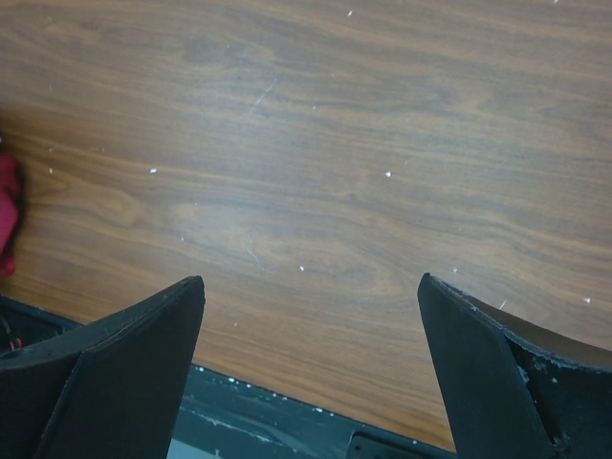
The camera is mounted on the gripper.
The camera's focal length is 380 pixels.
**Question:** How far do you reckon point (x=473, y=132) is from point (x=56, y=408) in cm? Leave out the unit.
**Answer:** 38.8

**Question:** What is the distance between the camera and point (x=522, y=358) in cm? Leave out the unit.
**Answer:** 7.5

**Question:** Depth check: which is nearer the camera, point (x=461, y=406) or point (x=254, y=26)?
**Answer:** point (x=461, y=406)

**Question:** Which is closer to where the photo was taken from, point (x=473, y=132) or point (x=40, y=248)?
**Answer:** point (x=473, y=132)

**Question:** I want the one farther from the camera, point (x=56, y=408) or point (x=275, y=289).
**Answer:** point (x=275, y=289)

